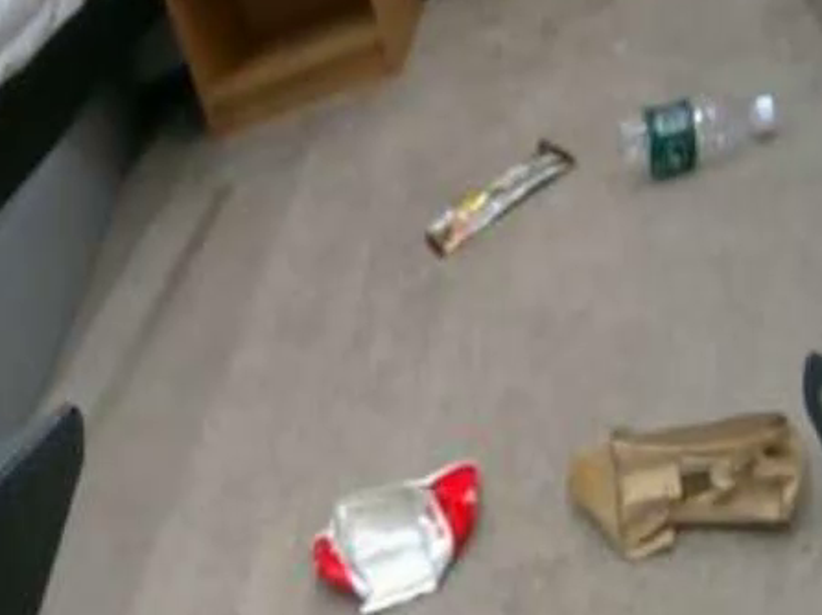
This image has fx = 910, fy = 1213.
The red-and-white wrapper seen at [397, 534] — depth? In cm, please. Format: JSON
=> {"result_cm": 78.8}
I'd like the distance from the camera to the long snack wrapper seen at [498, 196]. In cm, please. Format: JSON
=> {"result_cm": 120.0}
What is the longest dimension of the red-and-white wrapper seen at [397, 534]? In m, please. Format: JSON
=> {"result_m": 0.148}
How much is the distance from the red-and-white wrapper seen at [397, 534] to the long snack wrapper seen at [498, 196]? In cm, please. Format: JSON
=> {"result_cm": 50.6}
